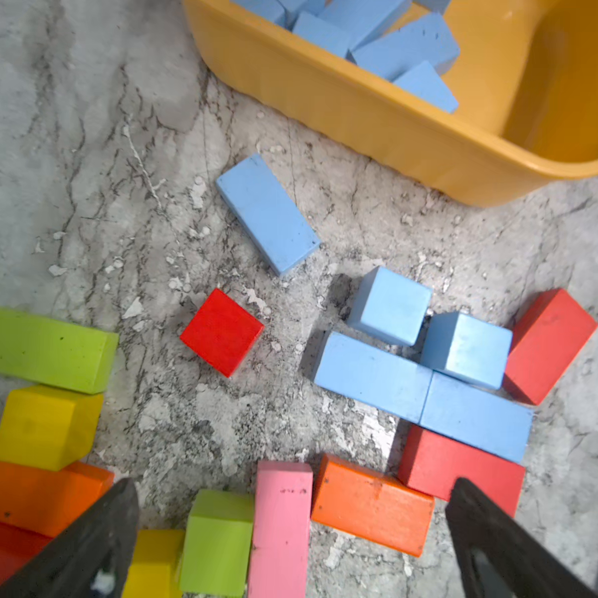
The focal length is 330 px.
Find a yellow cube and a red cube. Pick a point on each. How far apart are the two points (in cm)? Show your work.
Yellow cube: pixel (49, 418), depth ~ 14.4 cm
Red cube: pixel (222, 333), depth ~ 15.3 cm
Difference across the image ~ 8.1 cm
Depth difference = 15.3 - 14.4 = 0.9 cm
Distance = sqrt(difference across the image**2 + depth difference**2) = sqrt(8.1**2 + 0.9**2) = 8.1 cm
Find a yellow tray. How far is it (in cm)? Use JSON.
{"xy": [557, 79], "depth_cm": 19.9}
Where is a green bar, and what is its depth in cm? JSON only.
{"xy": [42, 350], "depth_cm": 15.9}
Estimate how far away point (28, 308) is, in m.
0.17
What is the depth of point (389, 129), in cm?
15.5
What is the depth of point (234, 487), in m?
0.17
